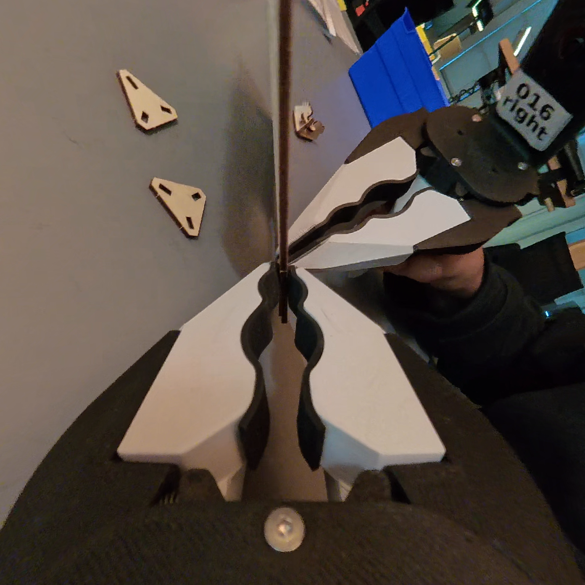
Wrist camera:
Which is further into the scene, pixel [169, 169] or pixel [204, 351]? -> Pixel [169, 169].
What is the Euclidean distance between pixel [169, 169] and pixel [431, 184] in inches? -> 5.9 inches.
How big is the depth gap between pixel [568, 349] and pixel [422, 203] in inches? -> 4.4 inches.
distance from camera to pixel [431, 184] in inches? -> 8.1 inches.
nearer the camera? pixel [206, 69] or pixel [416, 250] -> Pixel [416, 250].
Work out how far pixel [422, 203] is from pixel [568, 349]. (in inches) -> 8.8 inches.
